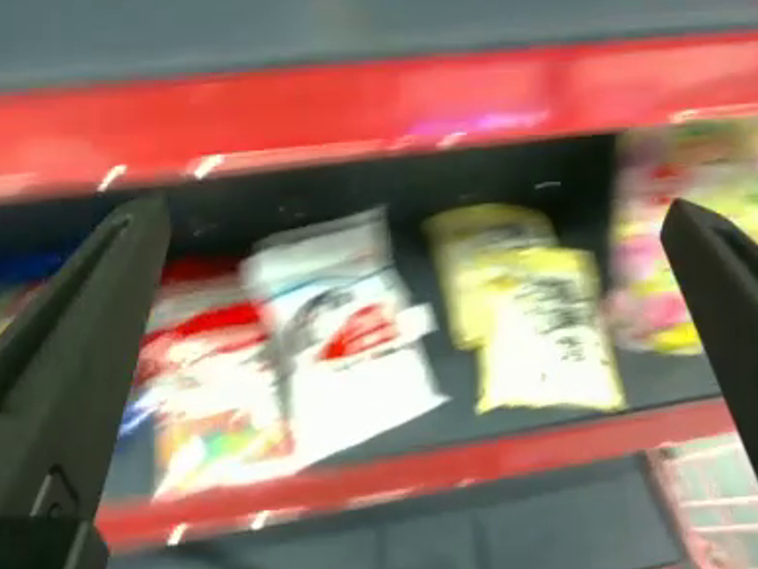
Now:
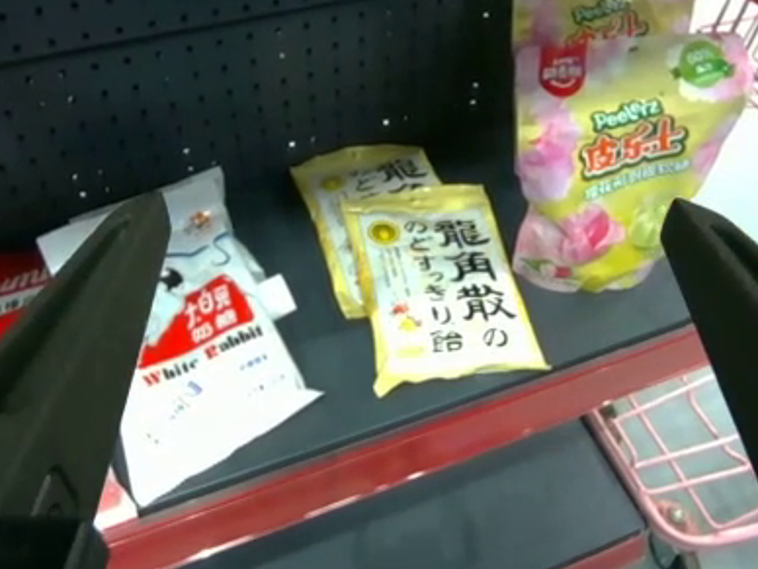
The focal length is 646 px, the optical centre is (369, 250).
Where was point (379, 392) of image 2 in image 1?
[480, 410]
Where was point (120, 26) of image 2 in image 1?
hidden
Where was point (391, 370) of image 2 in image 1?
[492, 394]
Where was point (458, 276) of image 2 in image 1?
[555, 326]
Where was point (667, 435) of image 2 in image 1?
[716, 483]
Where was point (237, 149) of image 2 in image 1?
[390, 198]
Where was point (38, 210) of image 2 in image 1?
[237, 227]
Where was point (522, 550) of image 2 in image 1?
[571, 558]
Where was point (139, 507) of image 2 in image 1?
[298, 467]
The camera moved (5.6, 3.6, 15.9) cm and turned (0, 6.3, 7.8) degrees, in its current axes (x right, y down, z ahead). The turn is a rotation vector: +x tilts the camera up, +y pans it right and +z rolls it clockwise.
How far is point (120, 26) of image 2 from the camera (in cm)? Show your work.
In image 1: hidden, so can't triangulate
Estimated depth ≈ 48.3 cm
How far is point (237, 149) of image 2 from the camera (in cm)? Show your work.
In image 1: (390, 198)
Lens distortion: small
Corrected for the turn = (390, 198) rotated by (0, -6.3, -7.8) degrees = (312, 200)
Parallax in x = 312 - 237 = 75 px
Pixels from centre = 312 - 369 = -57 px
Depth = (focal length × move right - pixels from centre × move ahead) / parallax = (646 × 5.6 - (-57) × 15.9) / 75 = (3617.6 - (-906.3)) / 75 = 4523.9 / 75 = 60.3 cm
